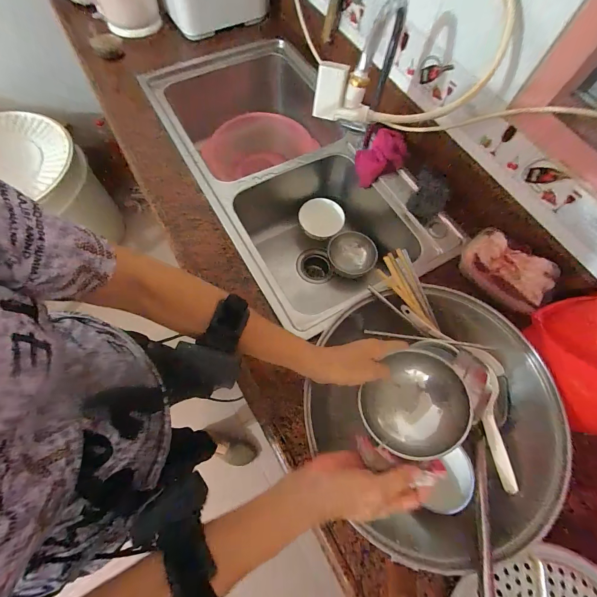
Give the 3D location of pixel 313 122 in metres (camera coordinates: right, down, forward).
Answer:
(0.051, -0.585, 0.992)

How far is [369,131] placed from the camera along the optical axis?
673mm

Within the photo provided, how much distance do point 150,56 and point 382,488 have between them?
3.623ft

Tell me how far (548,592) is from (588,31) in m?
0.717

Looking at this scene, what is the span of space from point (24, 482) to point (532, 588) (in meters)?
0.581

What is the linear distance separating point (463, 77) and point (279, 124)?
52.2 centimetres

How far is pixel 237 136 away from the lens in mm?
895

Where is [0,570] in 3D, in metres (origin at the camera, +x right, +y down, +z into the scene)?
(-0.167, 0.152, 0.167)

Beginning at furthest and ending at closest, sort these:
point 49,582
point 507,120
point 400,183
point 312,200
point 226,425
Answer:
point 226,425 > point 312,200 > point 400,183 > point 507,120 > point 49,582

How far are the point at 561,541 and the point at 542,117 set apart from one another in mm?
612

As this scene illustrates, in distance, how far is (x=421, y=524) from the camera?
37.1 cm

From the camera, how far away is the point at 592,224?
1.540ft

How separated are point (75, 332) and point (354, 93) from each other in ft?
1.666

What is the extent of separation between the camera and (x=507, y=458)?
0.410 metres

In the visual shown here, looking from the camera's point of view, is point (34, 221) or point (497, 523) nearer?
point (34, 221)

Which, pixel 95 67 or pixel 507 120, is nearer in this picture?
pixel 507 120

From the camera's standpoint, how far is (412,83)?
61.7cm

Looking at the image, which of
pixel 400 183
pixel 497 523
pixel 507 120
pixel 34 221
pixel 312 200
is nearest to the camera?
pixel 34 221

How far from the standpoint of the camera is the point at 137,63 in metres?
0.801

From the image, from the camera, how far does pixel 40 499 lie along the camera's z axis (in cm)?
19.7

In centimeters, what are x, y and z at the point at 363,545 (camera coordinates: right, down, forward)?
(9.0, 33.9, 40.8)

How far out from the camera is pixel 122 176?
1469 mm

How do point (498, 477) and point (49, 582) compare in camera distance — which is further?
point (498, 477)
